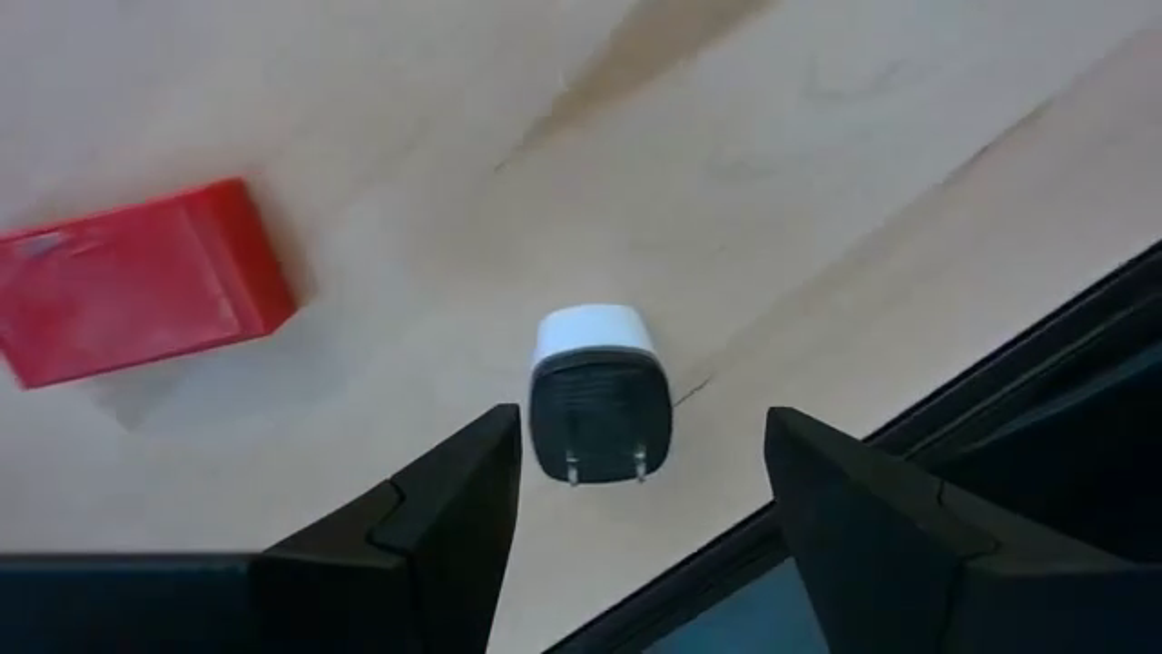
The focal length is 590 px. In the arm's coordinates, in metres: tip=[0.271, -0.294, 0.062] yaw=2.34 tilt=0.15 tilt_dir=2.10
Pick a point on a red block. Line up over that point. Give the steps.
Red block: pixel (137, 282)
Spot straight below the gripper: (627, 404)
Offset right in the picture ≈ -0.101 m
Offset up in the picture ≈ 0.022 m
Picture right, in the arm's axes = (cos(yaw), sin(yaw)) = (cos(2.34), sin(2.34)) = (-0.696, 0.718)
Picture up, in the arm's axes = (-sin(yaw), cos(yaw)) = (-0.718, -0.696)
Move = offset right × picture right + offset up × picture up = -0.101 × (-0.696, 0.718) + 0.022 × (-0.718, -0.696) = (0.054, -0.088) m
New position = tip + move = (0.271, -0.294) + (0.054, -0.088) = (0.325, -0.382) m
Distance to move = √(0.054² + (-0.088)²) = 0.103 m
Lined up already (within 0.02 m)? 0.103 ≥ 0.02, so no
